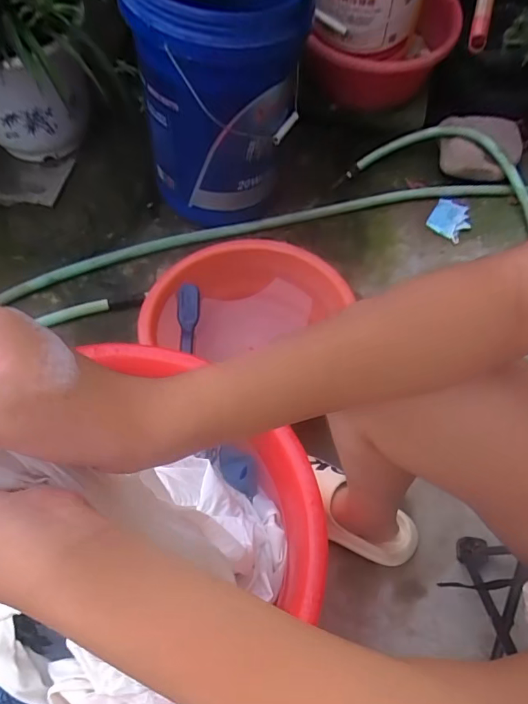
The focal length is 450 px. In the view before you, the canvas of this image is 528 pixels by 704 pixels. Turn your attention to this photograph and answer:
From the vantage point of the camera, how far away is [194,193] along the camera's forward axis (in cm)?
103.4

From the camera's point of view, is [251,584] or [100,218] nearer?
[251,584]

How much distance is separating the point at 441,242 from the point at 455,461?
30.85 inches

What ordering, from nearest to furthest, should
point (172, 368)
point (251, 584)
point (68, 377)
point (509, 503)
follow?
1. point (68, 377)
2. point (509, 503)
3. point (251, 584)
4. point (172, 368)

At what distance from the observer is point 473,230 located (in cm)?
106.1

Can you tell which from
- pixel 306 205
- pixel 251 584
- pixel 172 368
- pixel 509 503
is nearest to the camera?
pixel 509 503

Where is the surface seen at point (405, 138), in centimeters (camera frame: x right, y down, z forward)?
(32.4, -44.8, 118.5)

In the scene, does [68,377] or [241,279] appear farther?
[241,279]

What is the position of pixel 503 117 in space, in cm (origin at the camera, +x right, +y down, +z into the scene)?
(54.9, -49.7, 119.6)

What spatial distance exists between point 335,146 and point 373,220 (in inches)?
7.62

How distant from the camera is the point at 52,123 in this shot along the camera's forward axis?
106.8 cm

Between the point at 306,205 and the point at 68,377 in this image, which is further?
the point at 306,205

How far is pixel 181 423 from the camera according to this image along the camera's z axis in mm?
201

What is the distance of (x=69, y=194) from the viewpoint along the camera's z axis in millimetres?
1060

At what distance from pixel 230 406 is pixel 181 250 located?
2.880ft

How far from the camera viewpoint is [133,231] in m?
1.086

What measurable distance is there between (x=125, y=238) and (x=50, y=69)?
11.35 inches

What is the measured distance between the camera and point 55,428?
0.168m

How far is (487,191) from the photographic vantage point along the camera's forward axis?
3.688 feet

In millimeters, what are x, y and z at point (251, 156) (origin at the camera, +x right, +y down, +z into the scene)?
(-22, -336, 974)

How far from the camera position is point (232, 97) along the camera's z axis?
859 millimetres

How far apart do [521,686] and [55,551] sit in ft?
1.014

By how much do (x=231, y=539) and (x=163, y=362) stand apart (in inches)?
11.33
